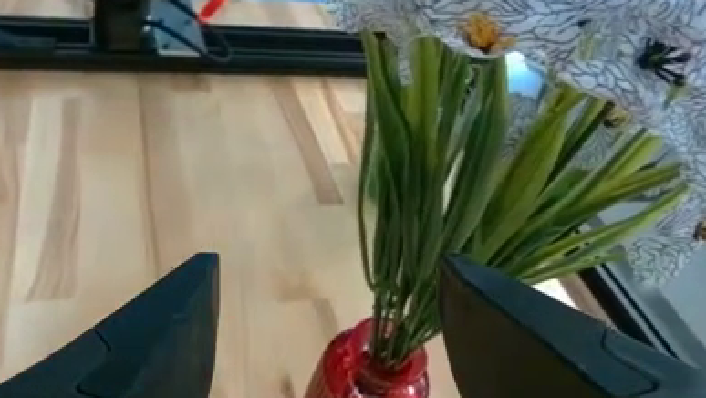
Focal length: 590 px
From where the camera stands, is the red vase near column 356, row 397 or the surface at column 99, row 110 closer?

The red vase near column 356, row 397.

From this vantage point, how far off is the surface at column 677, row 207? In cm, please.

15.6 cm.

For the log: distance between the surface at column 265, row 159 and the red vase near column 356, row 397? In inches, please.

12.4 in.

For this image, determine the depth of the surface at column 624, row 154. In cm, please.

16.7 cm.

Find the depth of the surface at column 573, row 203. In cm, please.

18.4 cm.

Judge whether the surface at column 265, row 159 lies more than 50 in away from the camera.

No.

